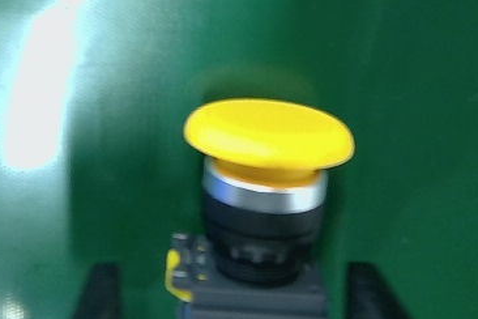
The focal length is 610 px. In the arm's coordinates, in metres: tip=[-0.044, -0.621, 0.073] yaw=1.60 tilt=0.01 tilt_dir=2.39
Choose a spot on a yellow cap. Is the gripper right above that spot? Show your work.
Yellow cap: pixel (273, 143)
Where the gripper would land: (241, 291)
Gap right in the picture ≈ 0.008 m
Gap up in the picture ≈ 0.042 m
Picture right, in the arm's axes = (cos(yaw), sin(yaw)) = (cos(1.60), sin(1.60)) = (-0.029, 1.000)
Picture up, in the arm's axes = (-sin(yaw), cos(yaw)) = (-1.000, -0.029)
Move = gap right * picture right + gap up * picture up = 0.008 * (-0.029, 1.000) + 0.042 * (-1.000, -0.029) = (-0.042, 0.007) m
Goal = tip + move = (-0.044, -0.621) + (-0.042, 0.007) = (-0.086, -0.614) m
Length of the move = sqrt((-0.042)^2 + 0.007^2) = 0.043 m
Lined up (within 0.02 m)? 0.043 >= 0.02, so no
